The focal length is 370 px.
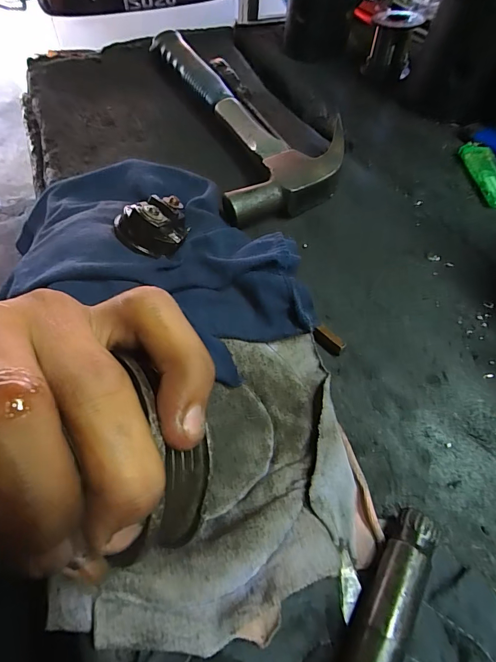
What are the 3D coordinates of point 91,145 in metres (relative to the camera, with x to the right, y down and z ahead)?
(-0.158, -0.188, 0.354)

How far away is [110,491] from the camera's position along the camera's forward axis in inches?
3.77

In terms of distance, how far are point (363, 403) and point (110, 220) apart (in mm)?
200

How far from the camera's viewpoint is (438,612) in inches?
6.12

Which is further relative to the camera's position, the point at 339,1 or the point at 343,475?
the point at 339,1

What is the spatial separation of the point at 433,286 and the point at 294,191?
0.116 meters

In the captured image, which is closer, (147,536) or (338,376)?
(147,536)

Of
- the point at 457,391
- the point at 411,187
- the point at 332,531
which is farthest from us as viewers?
the point at 411,187

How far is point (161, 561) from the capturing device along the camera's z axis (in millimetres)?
151

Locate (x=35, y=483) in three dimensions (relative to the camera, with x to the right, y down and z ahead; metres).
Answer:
(-0.050, 0.035, 0.087)

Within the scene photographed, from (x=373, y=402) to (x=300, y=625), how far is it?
103 millimetres

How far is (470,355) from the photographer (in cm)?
22.1

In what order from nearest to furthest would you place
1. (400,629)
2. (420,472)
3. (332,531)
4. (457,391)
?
(400,629)
(332,531)
(420,472)
(457,391)

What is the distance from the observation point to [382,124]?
371mm

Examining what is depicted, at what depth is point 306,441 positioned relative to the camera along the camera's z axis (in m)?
0.184

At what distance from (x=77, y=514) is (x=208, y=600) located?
0.269ft

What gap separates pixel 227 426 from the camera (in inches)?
7.27

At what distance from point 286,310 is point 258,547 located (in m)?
0.115

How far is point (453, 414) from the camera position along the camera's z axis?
0.666 feet

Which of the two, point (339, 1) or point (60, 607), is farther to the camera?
point (339, 1)

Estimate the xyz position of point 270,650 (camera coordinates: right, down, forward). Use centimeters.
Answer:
(0.7, 11.4, 14.3)

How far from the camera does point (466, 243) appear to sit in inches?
10.62

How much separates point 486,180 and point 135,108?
355 millimetres
